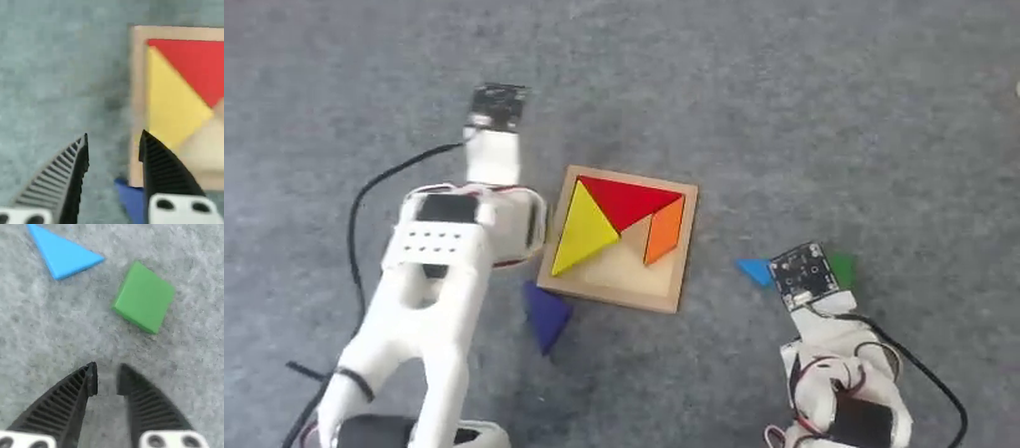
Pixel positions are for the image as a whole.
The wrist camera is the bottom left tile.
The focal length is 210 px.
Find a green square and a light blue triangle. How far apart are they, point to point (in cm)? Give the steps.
Green square: at (143, 297), depth ≈ 14.0 cm
Light blue triangle: at (64, 254), depth ≈ 12.5 cm
Difference in the image plane ≈ 5.4 cm
Depth difference = 14.0 - 12.5 = 1.5 cm
Straight-line distance = √(difference in the image plane² + depth difference²) = √(5.4² + 1.5²) = 5.6 cm
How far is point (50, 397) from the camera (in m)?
0.096
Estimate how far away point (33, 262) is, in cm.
12.7
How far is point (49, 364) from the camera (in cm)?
12.9
